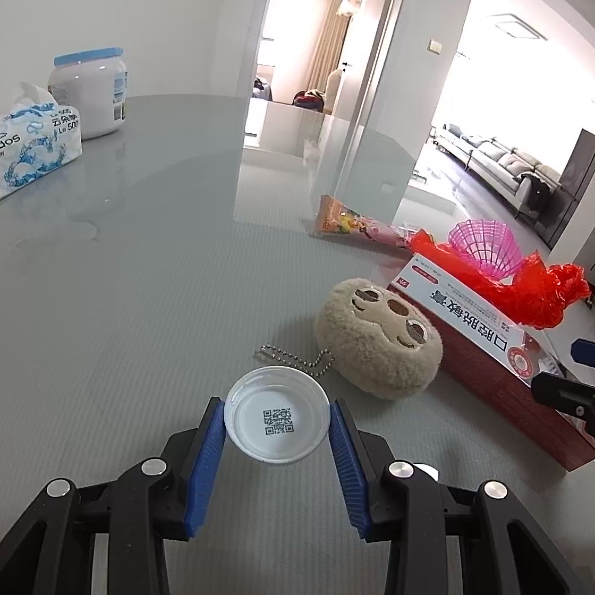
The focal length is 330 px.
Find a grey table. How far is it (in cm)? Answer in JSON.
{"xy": [65, 314], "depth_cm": 17.7}
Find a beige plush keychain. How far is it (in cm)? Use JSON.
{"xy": [378, 336], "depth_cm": 15.5}
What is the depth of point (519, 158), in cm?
358.6
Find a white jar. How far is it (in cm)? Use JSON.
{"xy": [92, 91], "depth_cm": 34.4}
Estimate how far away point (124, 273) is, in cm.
21.2
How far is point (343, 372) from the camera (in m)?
0.17
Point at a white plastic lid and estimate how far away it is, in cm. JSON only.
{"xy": [275, 421], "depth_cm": 12.2}
